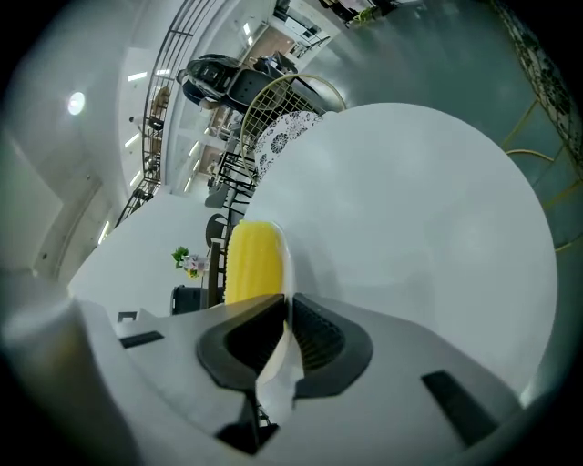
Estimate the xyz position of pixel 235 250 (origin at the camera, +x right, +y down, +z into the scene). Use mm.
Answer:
(-53, 20, 127)

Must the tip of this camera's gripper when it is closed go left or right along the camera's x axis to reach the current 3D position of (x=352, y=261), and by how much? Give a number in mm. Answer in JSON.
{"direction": "right", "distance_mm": 60}

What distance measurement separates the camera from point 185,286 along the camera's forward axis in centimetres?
184.8

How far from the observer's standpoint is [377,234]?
0.099m

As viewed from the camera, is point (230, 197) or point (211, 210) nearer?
point (230, 197)

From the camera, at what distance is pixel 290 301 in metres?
0.105

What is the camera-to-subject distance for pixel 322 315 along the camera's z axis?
0.234 ft

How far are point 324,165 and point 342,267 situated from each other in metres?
0.120

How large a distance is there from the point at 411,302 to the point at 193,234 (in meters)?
3.235

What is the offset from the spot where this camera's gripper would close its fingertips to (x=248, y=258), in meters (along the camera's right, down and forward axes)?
(-0.032, -0.026, 0.017)

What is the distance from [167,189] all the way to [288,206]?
603.4 cm

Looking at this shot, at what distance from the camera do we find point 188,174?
4355 millimetres

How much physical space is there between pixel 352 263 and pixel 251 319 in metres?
0.090

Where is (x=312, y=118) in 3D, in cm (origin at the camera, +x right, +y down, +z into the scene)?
(9.1, -45.8, 47.4)

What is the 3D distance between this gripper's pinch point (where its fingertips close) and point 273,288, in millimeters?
15

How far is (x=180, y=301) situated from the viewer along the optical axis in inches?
61.99

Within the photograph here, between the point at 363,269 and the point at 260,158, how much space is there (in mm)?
706

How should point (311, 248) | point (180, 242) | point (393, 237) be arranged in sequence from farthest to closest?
point (180, 242), point (311, 248), point (393, 237)

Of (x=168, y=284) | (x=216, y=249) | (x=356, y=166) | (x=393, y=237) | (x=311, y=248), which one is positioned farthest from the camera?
(x=168, y=284)

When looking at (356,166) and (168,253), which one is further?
(168,253)

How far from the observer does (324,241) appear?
0.470ft

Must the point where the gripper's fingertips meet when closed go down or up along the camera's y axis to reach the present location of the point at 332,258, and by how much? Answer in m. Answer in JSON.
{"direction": "up", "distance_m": 0.024}

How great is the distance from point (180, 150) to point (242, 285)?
5539mm

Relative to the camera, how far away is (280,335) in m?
0.096

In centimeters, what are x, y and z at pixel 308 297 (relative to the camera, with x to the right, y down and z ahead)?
(1.3, 5.0, 9.7)

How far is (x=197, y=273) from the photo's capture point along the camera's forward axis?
1206 mm

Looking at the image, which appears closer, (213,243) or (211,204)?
(213,243)
